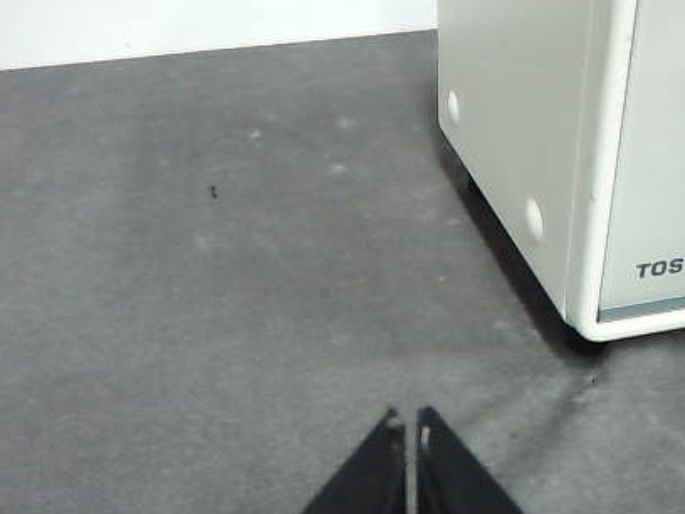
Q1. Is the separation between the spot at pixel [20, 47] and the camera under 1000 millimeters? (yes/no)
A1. Yes.

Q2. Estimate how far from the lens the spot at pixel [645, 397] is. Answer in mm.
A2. 287 millimeters.

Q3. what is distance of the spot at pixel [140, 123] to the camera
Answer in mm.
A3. 562 millimeters.

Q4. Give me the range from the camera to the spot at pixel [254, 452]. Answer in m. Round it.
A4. 0.28 meters.

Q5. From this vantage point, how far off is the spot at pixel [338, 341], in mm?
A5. 333 millimeters.

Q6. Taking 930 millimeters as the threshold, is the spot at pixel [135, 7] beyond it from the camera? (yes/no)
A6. No.

